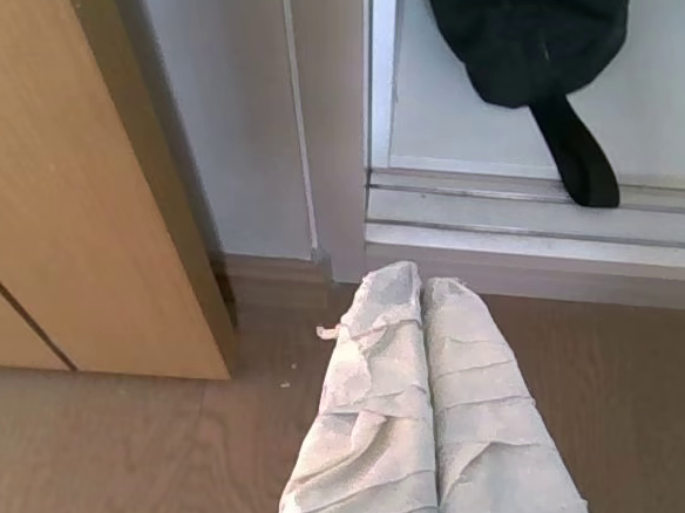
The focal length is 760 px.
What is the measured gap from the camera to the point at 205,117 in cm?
57.4

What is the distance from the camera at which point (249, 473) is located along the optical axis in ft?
2.319

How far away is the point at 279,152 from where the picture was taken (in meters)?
0.611

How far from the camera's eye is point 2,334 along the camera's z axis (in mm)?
668

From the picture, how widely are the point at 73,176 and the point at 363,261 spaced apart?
37.1 cm

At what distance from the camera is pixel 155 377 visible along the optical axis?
756 millimetres

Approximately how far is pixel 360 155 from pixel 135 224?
0.206 metres

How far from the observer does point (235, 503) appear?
0.692 metres

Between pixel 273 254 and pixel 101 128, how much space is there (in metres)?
0.343

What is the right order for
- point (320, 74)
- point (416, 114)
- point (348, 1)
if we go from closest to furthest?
point (348, 1) < point (320, 74) < point (416, 114)

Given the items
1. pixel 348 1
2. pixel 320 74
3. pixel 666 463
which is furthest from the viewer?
pixel 666 463

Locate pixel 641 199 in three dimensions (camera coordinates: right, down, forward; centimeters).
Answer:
(30.0, -5.6, 77.2)

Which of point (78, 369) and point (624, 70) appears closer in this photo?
point (78, 369)

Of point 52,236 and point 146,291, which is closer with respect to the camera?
point 52,236

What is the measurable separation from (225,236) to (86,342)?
159 millimetres

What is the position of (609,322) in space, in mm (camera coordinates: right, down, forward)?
(276, 70, 784)

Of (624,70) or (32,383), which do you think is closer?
(32,383)

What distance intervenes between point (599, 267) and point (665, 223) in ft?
0.259

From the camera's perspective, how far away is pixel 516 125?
32.18 inches

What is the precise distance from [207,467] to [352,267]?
247mm

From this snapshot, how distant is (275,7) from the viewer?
488 millimetres

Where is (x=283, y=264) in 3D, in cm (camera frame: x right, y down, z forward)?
(-5.8, 0.9, 75.0)

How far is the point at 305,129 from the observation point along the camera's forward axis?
1.939ft
